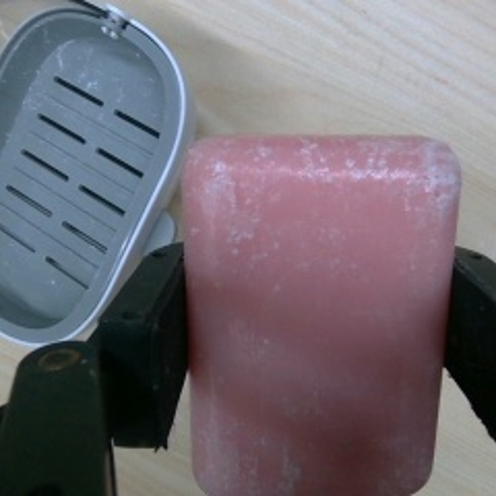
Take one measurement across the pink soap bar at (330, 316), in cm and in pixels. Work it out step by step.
True span ≈ 4.9 cm
Edges: (189, 316), (445, 316)
Apparent span = 445 − 189 = 256 px
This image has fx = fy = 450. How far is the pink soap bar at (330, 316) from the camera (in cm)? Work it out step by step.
Depth = focal length × true span / apparent span = 450 × 4.9 / 256 = 8.6 cm
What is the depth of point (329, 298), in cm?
8.2
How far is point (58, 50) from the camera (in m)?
0.178
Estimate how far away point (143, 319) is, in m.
0.071
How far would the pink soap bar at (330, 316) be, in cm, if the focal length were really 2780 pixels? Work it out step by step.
Depth = focal length × true span / apparent span = 2780 × 4.9 / 256 = 53.2 cm
